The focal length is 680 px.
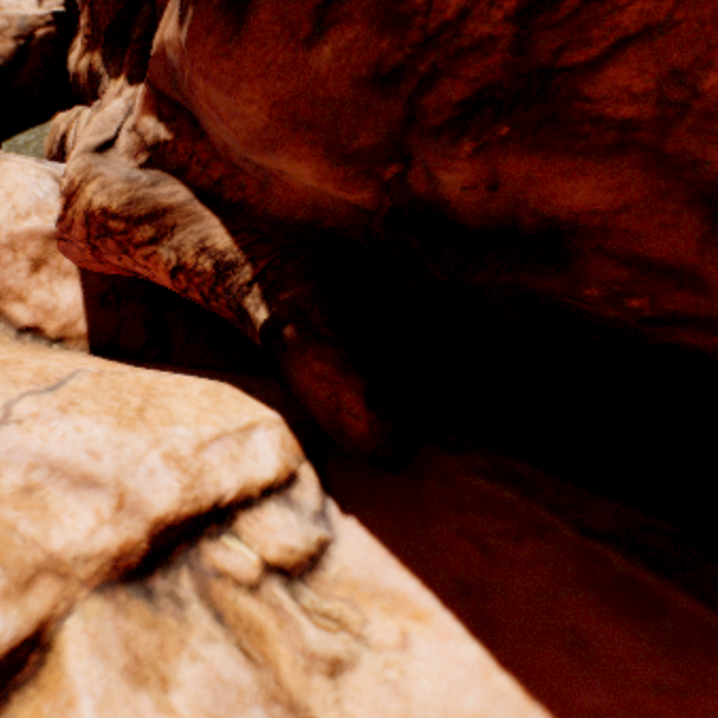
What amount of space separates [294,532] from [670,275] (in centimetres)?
417

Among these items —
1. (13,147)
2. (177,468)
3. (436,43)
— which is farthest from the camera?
(13,147)

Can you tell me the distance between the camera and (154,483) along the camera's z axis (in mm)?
7049

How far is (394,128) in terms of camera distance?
20.9 feet

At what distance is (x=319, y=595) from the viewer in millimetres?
6953

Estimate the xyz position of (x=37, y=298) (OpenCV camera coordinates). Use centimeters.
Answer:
(-529, -96, 1047)

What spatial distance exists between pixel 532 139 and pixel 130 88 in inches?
290

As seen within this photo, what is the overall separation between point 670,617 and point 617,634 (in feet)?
1.30

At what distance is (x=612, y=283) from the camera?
616cm

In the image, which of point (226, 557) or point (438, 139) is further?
point (226, 557)

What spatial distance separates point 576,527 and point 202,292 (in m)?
4.76

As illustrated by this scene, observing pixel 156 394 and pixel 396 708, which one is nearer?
pixel 396 708

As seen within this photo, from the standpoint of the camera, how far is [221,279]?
26.9 ft

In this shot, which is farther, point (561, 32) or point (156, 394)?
point (156, 394)

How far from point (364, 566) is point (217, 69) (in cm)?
519

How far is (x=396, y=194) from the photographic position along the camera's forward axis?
694 centimetres

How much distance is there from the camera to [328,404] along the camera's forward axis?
7430 millimetres

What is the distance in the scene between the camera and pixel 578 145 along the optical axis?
208 inches

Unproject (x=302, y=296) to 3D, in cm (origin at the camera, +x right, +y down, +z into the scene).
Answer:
(-61, -67, 712)

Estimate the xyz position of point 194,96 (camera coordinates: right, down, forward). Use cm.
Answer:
(-200, -320, 772)

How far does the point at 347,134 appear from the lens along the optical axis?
6621mm

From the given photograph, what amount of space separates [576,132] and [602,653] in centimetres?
377

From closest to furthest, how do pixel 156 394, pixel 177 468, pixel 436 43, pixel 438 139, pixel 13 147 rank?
pixel 436 43, pixel 438 139, pixel 177 468, pixel 156 394, pixel 13 147
